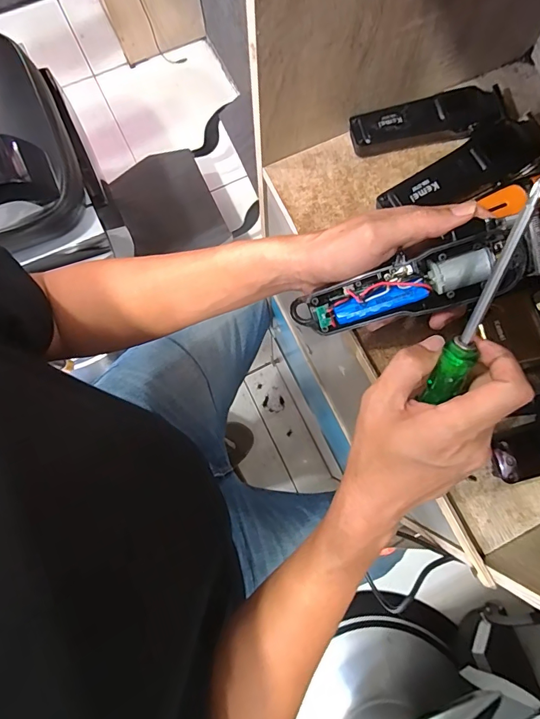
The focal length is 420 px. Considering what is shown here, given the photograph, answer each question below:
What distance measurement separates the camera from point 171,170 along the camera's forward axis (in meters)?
1.205

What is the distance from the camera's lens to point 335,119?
1.211 feet

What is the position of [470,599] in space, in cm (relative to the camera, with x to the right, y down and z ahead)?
(51.7, 61.7, 108.3)

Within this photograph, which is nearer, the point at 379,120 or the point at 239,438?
the point at 379,120

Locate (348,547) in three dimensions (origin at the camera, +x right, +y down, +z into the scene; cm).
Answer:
(5.7, 13.5, 30.5)

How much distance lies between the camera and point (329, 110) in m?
0.356

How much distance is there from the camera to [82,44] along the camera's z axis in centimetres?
146.3

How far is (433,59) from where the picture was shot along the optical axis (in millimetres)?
351

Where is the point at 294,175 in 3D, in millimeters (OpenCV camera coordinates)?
(22, -171, 386)

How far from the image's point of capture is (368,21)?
286mm

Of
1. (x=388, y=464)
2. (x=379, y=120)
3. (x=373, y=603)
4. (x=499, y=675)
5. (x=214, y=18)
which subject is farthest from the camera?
(x=214, y=18)

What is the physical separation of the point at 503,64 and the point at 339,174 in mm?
202

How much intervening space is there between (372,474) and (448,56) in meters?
0.359

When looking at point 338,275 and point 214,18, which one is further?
point 214,18

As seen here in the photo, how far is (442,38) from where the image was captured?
1.083 feet

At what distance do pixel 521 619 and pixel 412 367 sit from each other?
1.024 meters

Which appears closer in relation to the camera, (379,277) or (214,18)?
(379,277)

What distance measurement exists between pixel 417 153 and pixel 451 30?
93 mm

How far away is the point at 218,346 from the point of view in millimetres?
679

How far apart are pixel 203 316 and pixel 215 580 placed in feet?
0.784

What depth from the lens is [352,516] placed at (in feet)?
0.990

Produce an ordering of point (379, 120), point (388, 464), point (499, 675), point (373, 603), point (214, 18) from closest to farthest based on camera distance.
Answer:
point (388, 464), point (379, 120), point (499, 675), point (373, 603), point (214, 18)

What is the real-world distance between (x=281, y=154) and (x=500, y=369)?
26.8cm
